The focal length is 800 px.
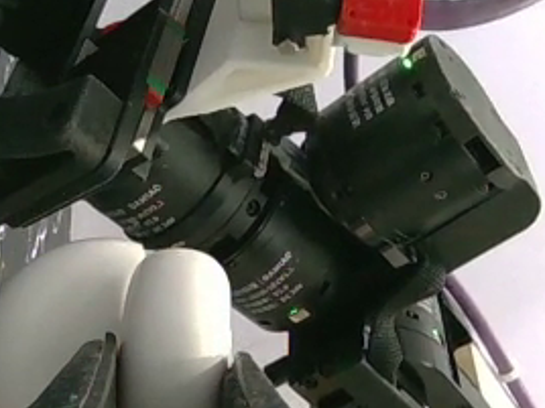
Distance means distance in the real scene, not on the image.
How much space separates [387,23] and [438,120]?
67mm

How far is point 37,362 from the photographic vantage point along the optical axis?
0.16 m

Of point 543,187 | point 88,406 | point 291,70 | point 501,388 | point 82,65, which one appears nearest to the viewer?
point 88,406

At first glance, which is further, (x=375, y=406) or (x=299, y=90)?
(x=375, y=406)

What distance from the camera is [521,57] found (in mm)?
796

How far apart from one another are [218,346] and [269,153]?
150 millimetres

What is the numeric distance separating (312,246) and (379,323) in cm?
4.1

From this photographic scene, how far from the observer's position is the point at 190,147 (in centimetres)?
25.5

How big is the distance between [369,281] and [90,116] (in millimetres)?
148

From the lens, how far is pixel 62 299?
0.518 feet

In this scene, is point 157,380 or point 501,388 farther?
point 501,388

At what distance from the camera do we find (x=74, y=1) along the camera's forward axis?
0.913 feet

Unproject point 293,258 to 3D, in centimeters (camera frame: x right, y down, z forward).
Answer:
(0.7, 2.0, 28.8)

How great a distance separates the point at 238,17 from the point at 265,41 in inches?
0.43

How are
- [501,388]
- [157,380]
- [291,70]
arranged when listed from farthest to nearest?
[501,388], [291,70], [157,380]

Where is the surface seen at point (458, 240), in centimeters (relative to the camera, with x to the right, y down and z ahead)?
(6.5, 1.3, 28.9)

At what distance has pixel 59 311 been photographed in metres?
0.16

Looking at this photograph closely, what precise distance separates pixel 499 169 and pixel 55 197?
140mm

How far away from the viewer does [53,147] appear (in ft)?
0.63

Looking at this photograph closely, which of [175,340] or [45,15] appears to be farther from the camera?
[45,15]

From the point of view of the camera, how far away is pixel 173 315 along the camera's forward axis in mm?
136

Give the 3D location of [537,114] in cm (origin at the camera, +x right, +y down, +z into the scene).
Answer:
(25.0, -8.3, 79.9)

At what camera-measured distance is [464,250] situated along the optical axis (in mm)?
293
